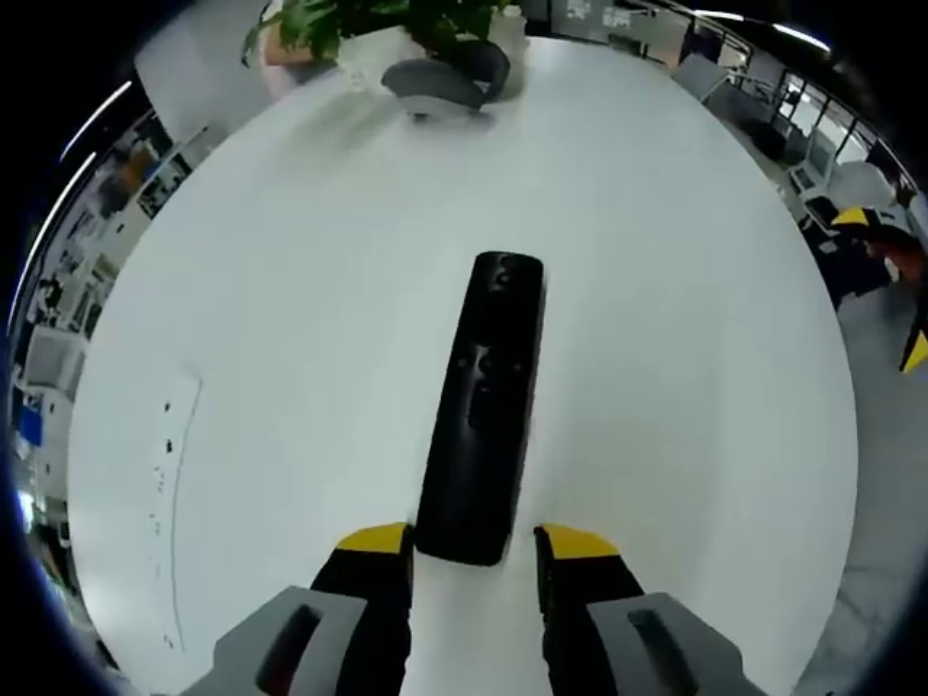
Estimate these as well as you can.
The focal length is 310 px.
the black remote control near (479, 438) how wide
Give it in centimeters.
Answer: Approx. 4.3 centimeters
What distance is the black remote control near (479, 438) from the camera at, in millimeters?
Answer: Approx. 136 millimeters
